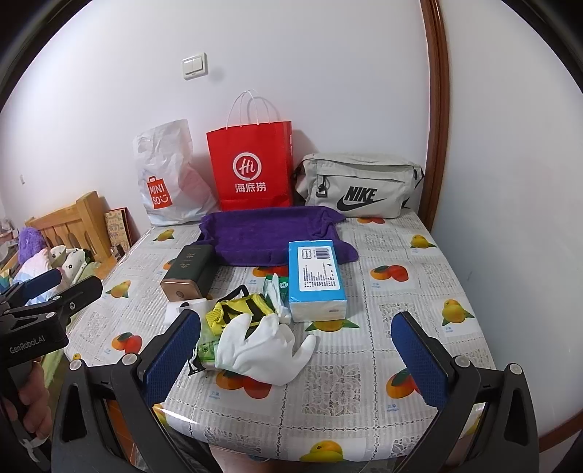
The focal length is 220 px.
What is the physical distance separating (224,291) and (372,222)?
452mm

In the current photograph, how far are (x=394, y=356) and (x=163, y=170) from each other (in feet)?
2.295

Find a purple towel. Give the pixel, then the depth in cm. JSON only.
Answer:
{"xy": [270, 234], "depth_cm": 58.2}

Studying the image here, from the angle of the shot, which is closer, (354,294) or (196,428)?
(196,428)

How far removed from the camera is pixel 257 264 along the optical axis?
47.7 centimetres

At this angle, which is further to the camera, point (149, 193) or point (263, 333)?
point (149, 193)

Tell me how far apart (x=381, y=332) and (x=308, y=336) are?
0.394ft

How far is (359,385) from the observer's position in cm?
26.0

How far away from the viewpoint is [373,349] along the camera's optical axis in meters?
0.304

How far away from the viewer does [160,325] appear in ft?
1.148

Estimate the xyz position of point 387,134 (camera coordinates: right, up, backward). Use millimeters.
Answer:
(304, 379, -637)

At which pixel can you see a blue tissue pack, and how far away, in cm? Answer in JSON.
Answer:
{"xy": [315, 280], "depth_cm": 36.2}

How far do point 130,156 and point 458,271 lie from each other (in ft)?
4.233

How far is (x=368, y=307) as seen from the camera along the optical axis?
0.378 metres

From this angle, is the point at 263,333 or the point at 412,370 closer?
the point at 412,370

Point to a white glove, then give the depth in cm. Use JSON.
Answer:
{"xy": [262, 345], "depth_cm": 27.5}

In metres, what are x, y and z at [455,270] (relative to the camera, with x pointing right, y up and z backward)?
(0.518, -0.073, -0.596)

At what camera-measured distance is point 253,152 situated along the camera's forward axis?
57.8cm

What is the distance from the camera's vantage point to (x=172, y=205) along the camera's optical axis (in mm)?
596

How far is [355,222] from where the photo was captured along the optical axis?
0.631 m
